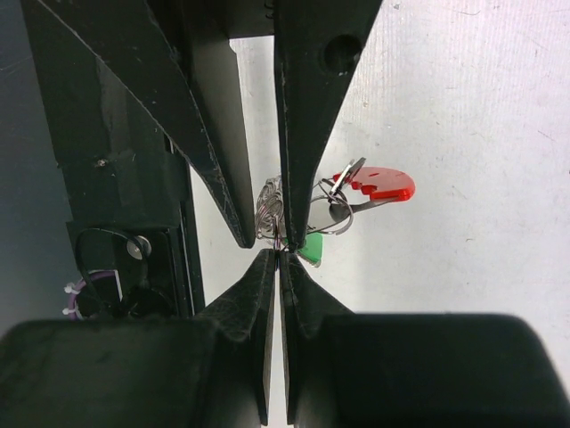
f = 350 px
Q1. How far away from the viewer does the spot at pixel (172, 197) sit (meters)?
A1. The spot at pixel (172, 197) sits about 0.407 m away.

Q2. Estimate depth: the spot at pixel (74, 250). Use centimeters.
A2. It's about 43.1 cm away.

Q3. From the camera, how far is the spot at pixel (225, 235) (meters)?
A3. It's about 0.413 m away.

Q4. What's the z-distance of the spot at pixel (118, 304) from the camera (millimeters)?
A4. Its depth is about 378 mm.

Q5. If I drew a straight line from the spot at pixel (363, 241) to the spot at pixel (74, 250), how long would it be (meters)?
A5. It comes to 0.352 m.

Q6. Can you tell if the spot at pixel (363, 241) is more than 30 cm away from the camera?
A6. yes

